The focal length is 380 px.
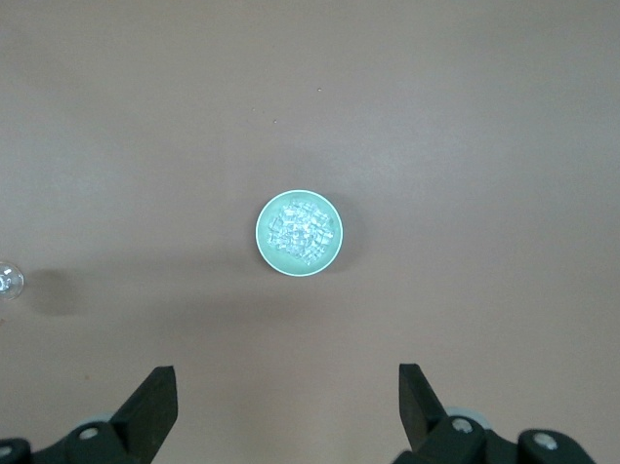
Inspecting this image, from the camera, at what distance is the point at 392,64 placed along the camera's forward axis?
23.87 inches

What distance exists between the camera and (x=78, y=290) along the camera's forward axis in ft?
2.151

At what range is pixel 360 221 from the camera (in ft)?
2.073

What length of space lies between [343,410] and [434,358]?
0.609ft

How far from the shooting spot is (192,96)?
61.9 cm

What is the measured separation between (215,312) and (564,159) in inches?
25.15

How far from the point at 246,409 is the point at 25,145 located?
59.1 cm

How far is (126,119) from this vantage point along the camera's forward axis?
0.625 m

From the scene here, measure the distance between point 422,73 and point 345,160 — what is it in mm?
186

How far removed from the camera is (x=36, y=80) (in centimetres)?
62.2

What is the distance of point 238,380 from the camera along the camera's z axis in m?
0.664

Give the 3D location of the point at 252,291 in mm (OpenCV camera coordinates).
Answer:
(-99, 103, 648)

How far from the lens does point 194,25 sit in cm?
60.7

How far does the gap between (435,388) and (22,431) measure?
2.461 ft

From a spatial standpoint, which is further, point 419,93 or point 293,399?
point 293,399

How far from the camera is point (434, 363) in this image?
0.653m

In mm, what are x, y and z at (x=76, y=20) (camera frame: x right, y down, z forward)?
(-378, -342, 611)

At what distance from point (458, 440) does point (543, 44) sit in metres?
0.698

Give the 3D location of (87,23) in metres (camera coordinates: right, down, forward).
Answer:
(-0.361, -0.338, 0.611)
